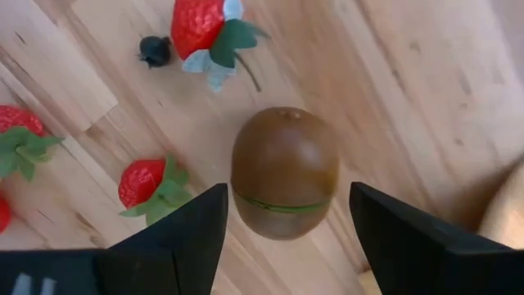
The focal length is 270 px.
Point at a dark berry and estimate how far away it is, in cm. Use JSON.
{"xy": [154, 50], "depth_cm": 12.9}
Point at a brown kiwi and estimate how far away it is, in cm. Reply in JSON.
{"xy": [285, 171], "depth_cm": 10.8}
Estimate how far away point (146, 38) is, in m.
0.129
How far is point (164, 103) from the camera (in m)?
0.151
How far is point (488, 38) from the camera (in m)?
0.121
